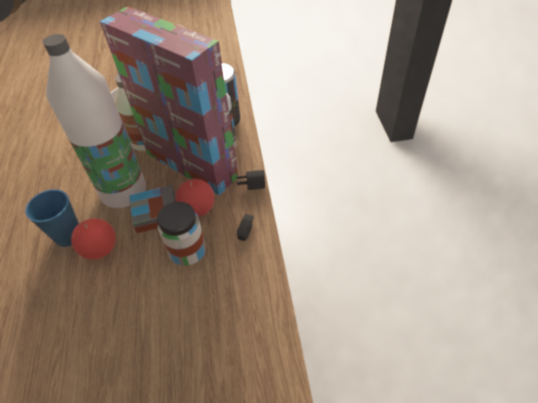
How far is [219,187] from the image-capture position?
0.802 meters

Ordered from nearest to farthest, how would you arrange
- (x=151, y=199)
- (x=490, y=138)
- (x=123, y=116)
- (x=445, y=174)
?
(x=151, y=199) → (x=123, y=116) → (x=445, y=174) → (x=490, y=138)

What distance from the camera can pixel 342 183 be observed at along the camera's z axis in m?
1.957

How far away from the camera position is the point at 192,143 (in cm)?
74.4

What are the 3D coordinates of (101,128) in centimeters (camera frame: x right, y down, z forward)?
(-25.7, -11.1, 67.1)

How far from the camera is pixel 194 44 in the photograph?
0.616 m

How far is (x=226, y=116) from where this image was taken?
2.355 feet

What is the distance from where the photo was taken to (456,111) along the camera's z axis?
2.233 metres

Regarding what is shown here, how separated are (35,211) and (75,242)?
0.092 m

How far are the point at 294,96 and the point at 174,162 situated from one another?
1634 millimetres

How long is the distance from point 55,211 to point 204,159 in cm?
26.9

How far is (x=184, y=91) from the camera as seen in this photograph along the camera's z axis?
653 mm

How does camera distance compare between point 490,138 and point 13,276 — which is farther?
point 490,138

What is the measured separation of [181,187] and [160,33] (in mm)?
249

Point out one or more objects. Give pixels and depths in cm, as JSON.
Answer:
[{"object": "plug", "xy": [245, 227], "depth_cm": 74.0}, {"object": "jar", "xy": [181, 232], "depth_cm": 65.1}]

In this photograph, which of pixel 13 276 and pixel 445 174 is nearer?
pixel 13 276

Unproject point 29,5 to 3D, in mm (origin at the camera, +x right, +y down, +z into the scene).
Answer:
(-722, -592, 1324)

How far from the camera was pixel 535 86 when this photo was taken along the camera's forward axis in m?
2.329
